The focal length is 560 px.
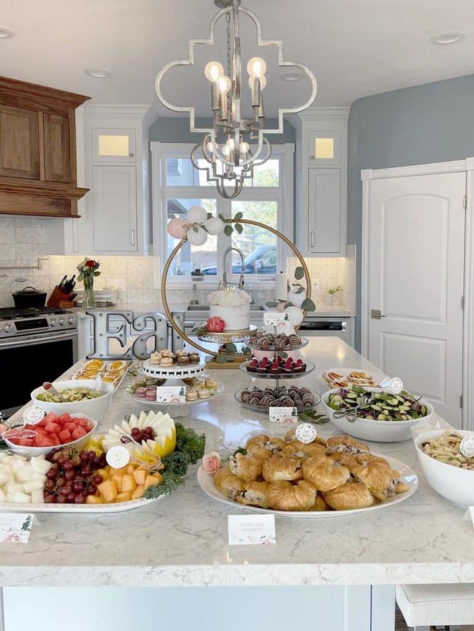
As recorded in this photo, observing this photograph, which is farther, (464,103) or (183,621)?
(464,103)

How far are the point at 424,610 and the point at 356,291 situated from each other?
3762 mm

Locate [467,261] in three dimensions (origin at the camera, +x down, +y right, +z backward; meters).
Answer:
(-0.39, 1.67, -4.08)

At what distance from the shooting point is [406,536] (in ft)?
3.76

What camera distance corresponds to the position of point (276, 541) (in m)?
1.13

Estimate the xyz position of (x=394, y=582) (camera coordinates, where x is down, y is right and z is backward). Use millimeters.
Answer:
(499, 294, -1053)

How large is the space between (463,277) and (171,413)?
2874 mm

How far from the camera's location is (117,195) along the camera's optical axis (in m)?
4.93

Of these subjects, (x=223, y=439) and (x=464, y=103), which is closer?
(x=223, y=439)

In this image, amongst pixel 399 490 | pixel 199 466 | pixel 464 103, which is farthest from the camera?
pixel 464 103

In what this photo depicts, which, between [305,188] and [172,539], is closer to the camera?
[172,539]

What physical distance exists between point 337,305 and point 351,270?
0.49 m

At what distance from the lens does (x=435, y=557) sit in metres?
1.07

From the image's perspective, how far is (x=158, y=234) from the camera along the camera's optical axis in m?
5.38

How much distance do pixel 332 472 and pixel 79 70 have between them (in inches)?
143

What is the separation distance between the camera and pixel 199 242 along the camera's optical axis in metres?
2.39

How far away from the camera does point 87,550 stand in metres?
1.10

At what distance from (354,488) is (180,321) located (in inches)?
143

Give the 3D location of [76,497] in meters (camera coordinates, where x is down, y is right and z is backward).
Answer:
(0.39, -0.35, -1.22)

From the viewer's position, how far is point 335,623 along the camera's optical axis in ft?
4.08

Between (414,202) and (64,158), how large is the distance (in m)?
2.83

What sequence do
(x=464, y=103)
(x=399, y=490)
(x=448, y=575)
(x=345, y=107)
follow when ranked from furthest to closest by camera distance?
(x=345, y=107)
(x=464, y=103)
(x=399, y=490)
(x=448, y=575)

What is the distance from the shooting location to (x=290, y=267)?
5.41m
